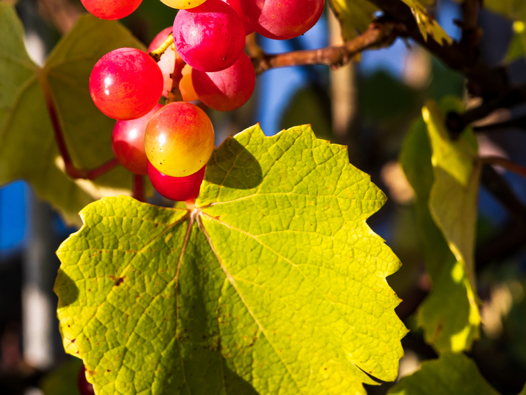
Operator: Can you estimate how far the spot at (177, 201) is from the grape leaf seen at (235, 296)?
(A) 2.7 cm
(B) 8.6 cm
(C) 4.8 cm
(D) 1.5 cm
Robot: A
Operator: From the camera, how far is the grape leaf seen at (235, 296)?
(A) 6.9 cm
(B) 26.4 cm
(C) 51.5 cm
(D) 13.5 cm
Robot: B
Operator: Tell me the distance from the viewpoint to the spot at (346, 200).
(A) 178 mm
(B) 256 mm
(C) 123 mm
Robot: B
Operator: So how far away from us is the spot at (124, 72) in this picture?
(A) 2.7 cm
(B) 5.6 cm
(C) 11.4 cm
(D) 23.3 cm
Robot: D
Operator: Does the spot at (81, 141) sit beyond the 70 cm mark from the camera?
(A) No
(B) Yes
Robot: A
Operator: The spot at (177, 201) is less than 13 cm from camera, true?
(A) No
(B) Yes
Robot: A
